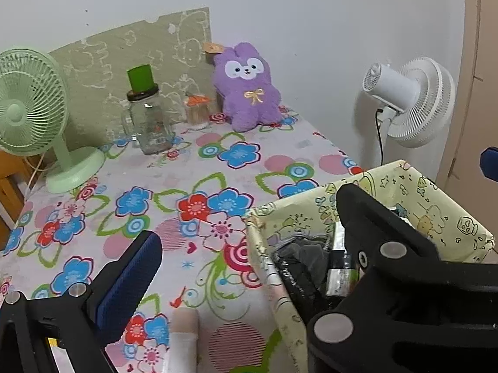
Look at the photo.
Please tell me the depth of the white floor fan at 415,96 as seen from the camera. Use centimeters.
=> 67.5 cm
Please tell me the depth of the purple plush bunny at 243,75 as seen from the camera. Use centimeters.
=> 57.6 cm
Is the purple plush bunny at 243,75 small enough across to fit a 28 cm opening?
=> yes
